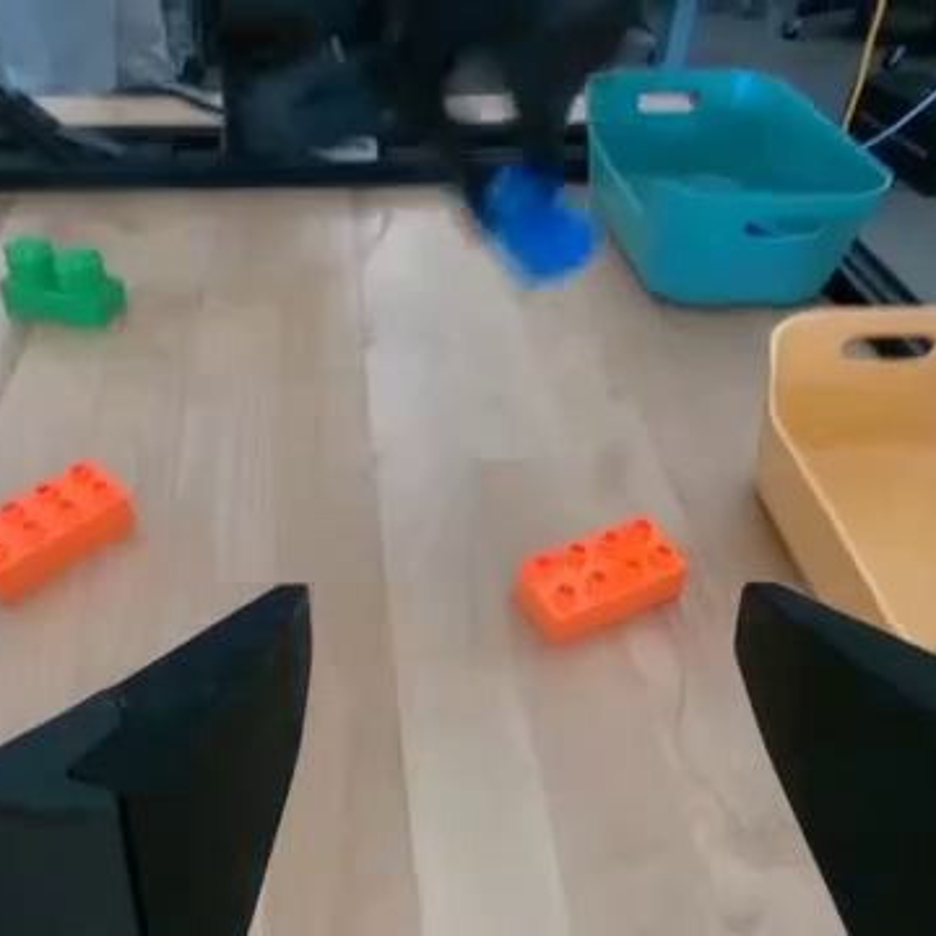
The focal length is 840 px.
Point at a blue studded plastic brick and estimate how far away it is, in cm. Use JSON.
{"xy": [539, 230], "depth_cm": 36.0}
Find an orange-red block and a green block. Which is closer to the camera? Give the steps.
Orange-red block: at (614, 573), depth ≈ 33.4 cm
Green block: at (61, 289), depth ≈ 46.0 cm
Depths: 33.4 < 46.0
Closer to the camera: orange-red block
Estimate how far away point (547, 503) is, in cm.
38.5
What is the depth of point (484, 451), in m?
0.408
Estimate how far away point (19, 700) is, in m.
0.301
